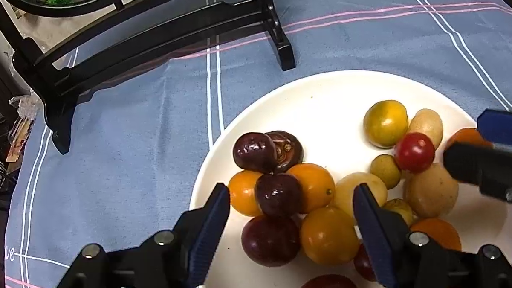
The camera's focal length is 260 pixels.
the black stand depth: 284 millimeters
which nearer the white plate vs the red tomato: the red tomato
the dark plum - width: 30 millimeters
